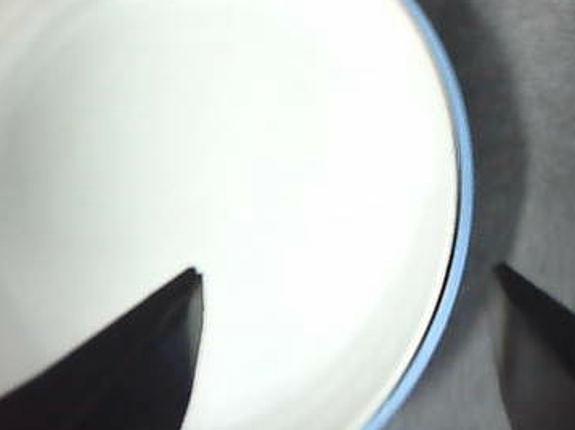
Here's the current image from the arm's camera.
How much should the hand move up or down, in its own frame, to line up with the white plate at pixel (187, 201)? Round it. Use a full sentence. In the gripper's own frame, the vertical correction needed to align with the white plate at pixel (187, 201) is 0.05 m down.
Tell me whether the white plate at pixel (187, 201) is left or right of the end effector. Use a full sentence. To center on the white plate at pixel (187, 201), the arm must translate left.
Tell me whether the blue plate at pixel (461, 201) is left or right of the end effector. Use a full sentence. To center on the blue plate at pixel (461, 201), the arm must translate right.
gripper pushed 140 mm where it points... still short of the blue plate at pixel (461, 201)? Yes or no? no
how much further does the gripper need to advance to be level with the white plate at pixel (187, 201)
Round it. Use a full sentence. Only counting the approach direction, the white plate at pixel (187, 201) is forward of the fingertip plane by 0.13 m.
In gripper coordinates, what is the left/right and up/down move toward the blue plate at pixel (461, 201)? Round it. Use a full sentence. The in-plane displacement from the gripper axis to the blue plate at pixel (461, 201) amounts to 0.03 m right and 0.02 m down.
